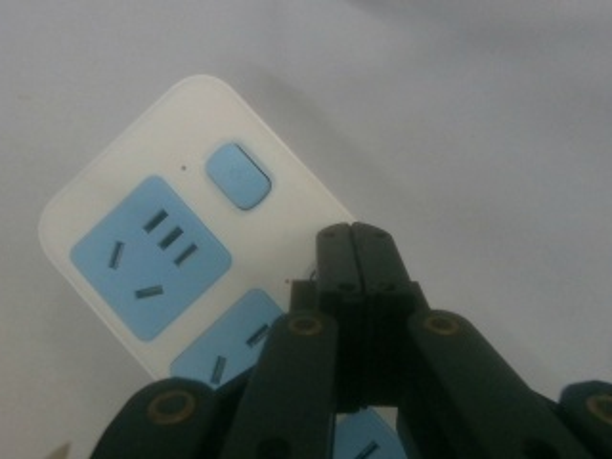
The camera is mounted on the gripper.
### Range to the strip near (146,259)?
About 11.4 centimeters

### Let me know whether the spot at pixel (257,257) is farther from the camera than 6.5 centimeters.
Yes

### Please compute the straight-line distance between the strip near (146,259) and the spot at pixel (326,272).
About 5.8 centimeters

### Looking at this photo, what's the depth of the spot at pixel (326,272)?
About 8.1 centimeters

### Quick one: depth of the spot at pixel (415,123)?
About 14.2 centimeters

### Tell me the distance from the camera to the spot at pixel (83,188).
About 11.7 centimeters

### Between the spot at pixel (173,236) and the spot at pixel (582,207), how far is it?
About 13.2 centimeters

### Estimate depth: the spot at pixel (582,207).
About 13.8 centimeters

